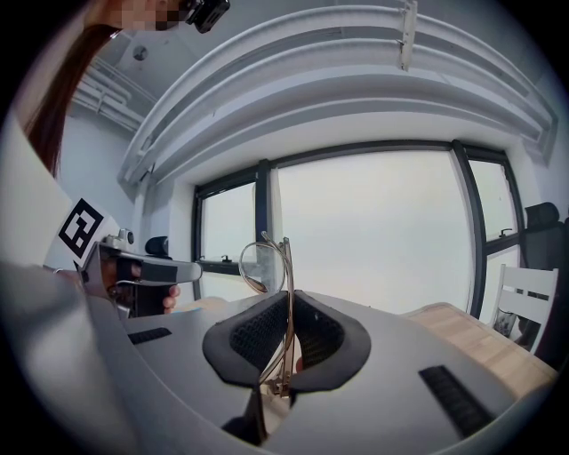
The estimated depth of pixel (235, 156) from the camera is 94.9 centimetres.
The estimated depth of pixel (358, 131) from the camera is 71.4 centimetres.
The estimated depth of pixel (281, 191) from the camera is 106.3 centimetres.
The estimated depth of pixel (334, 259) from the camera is 87.8 centimetres.
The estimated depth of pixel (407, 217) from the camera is 73.1 centimetres.
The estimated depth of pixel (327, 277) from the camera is 88.1 centimetres.
